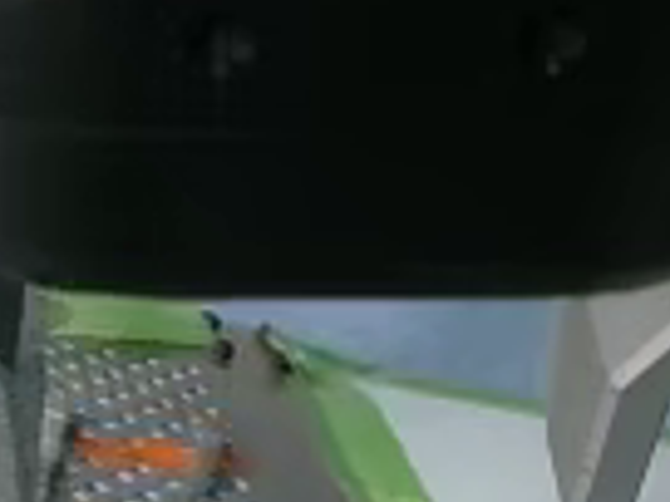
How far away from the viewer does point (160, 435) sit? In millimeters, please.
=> 597
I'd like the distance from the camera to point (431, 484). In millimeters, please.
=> 644
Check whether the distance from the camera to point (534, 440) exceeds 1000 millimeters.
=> no
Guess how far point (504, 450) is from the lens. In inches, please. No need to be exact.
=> 28
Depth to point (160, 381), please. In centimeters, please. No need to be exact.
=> 64
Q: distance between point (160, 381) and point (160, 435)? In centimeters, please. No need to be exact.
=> 5
